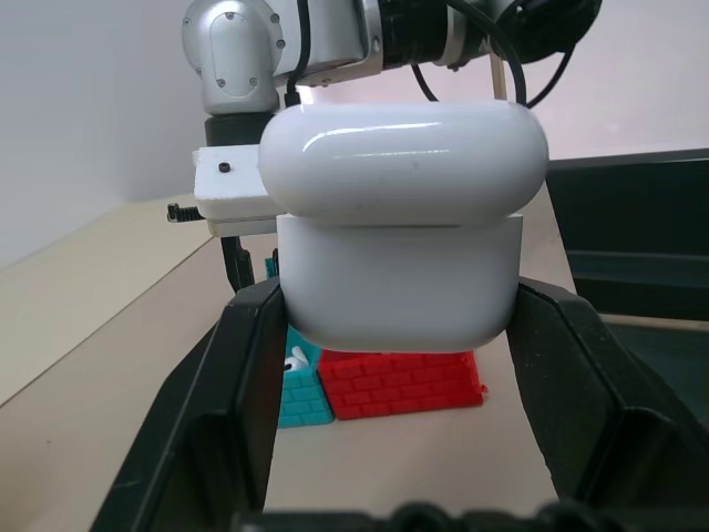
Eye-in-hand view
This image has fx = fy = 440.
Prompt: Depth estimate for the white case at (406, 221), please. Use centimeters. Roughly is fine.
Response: Around 8 centimeters

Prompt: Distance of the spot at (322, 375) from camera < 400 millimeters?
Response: Yes

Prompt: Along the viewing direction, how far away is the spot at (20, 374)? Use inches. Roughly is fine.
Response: Around 13 inches

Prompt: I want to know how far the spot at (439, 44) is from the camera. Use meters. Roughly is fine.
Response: Around 0.28 meters

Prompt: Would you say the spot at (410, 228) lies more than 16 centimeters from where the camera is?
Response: No

